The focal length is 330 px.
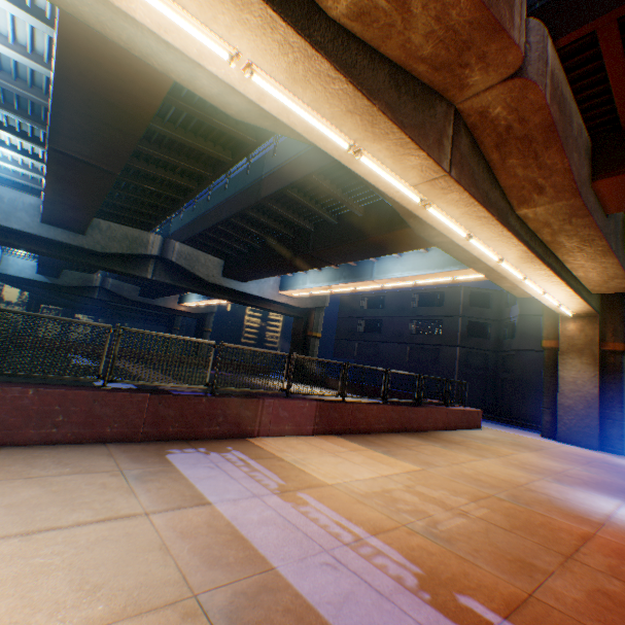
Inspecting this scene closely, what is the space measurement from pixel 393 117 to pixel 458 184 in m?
2.37

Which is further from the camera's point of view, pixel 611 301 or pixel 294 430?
pixel 611 301

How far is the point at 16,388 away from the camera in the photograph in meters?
5.35

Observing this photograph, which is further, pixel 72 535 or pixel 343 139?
pixel 343 139

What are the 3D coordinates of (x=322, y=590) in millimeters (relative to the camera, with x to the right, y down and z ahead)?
(91, 2547, 3050)

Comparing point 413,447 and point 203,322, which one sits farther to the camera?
point 203,322

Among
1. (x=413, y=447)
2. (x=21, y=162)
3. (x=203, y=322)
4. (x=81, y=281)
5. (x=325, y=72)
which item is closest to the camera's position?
(x=325, y=72)

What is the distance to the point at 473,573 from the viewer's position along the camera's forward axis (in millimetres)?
3724

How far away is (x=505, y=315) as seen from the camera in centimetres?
3118

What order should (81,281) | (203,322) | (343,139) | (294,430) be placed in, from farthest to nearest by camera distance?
(203,322)
(81,281)
(294,430)
(343,139)

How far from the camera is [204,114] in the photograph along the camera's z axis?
33.0 ft

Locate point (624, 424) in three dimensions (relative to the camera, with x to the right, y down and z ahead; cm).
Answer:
(1405, 506, 1517)

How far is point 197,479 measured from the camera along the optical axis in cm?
511

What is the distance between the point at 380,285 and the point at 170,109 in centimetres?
1516

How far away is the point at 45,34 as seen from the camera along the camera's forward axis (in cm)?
825

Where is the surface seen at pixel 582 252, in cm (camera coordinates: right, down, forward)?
(885, -196, 1096)

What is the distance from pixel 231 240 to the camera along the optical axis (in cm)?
2202

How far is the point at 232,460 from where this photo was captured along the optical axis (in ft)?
20.4

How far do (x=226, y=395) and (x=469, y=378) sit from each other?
29719 millimetres

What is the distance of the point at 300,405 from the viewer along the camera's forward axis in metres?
9.18

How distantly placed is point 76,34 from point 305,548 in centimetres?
964

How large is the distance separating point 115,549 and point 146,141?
527 inches

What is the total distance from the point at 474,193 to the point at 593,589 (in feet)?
22.8
